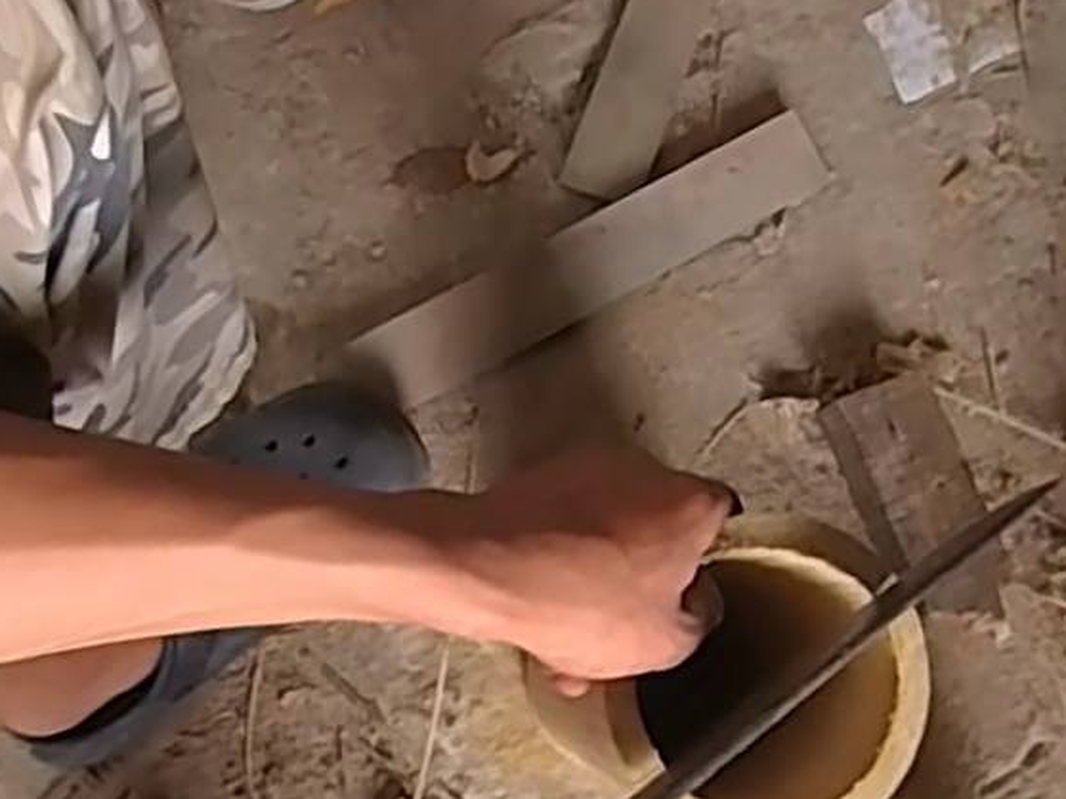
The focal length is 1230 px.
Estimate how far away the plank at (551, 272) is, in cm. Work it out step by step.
Endpoints: (371, 384), (817, 147)
Physical span ~ 31.1 cm
Apparent span = sqrt((817 - 371)**2 + (384 - 147)**2) = 505 px
Depth = focal length * physical span / apparent span = 1230 * 31.1 / 505 = 75.7 cm
